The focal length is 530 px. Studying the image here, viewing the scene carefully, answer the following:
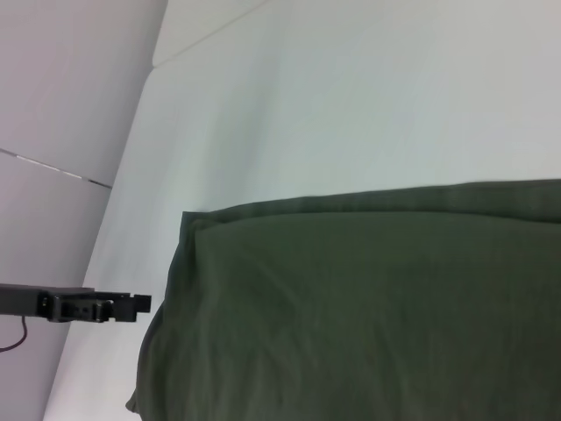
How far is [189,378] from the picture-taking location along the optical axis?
0.470 metres

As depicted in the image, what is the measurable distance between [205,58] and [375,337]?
0.497m

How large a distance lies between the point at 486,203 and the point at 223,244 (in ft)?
0.854

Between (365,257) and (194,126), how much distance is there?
385mm

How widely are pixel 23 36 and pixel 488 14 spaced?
0.747m

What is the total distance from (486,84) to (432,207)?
0.079 m

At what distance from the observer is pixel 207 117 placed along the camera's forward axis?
25.19 inches

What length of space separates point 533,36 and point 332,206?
0.554ft

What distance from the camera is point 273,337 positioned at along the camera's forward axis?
1.320ft

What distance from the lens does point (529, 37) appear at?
0.991 feet

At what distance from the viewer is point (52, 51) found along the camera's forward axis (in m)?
0.857

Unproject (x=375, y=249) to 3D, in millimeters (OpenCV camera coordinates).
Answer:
(58, 24, 340)

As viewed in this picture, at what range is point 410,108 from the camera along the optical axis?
14.21 inches

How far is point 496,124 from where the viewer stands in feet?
0.990

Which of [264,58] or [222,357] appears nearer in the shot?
[222,357]

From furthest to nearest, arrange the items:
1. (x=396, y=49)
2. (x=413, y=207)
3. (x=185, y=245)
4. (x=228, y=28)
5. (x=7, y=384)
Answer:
(x=7, y=384) → (x=228, y=28) → (x=185, y=245) → (x=396, y=49) → (x=413, y=207)

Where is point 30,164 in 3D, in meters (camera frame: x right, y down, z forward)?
(-0.404, -0.075, 0.848)

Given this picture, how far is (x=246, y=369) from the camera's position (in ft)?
1.366

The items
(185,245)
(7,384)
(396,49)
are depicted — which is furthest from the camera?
(7,384)

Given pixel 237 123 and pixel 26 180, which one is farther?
pixel 26 180

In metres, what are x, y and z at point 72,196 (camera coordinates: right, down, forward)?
(-0.353, -0.025, 0.886)

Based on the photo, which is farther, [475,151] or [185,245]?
[185,245]

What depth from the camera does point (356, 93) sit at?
1.359 feet
